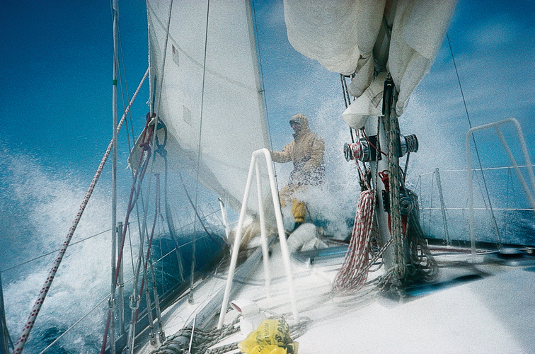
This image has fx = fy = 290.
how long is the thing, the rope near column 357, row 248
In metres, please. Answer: About 0.60 meters
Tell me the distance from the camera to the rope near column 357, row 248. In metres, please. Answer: About 1.68 meters
